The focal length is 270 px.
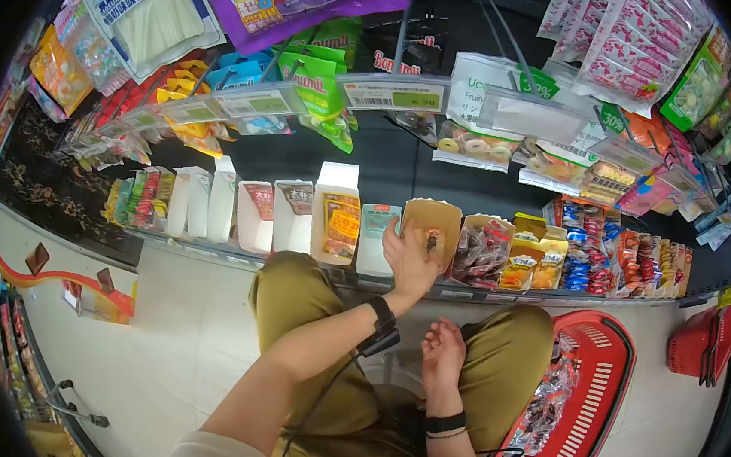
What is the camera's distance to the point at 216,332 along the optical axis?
0.77 meters

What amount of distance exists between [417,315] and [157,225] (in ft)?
2.75

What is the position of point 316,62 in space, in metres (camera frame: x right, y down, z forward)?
(-0.060, -0.197, 0.267)

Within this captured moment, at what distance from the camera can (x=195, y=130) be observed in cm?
33.3

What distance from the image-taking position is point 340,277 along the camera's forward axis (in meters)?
0.62

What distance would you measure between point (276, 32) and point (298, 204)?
1.530 ft

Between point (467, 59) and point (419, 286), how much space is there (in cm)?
32.4

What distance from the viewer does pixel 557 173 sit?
0.32 metres

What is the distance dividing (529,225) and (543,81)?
33.0 cm

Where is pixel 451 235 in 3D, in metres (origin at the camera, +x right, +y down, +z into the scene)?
(0.207, 0.016, 0.615)

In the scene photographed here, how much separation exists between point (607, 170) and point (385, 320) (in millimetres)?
442

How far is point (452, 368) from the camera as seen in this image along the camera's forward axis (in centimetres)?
33.9

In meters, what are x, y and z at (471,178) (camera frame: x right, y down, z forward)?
(0.283, -0.135, 0.663)

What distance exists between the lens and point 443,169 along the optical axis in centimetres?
66.6

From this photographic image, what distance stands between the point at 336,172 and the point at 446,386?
441 mm

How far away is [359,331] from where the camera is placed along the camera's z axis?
0.33 metres

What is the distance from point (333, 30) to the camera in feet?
1.15

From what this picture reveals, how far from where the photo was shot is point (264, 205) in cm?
65.5
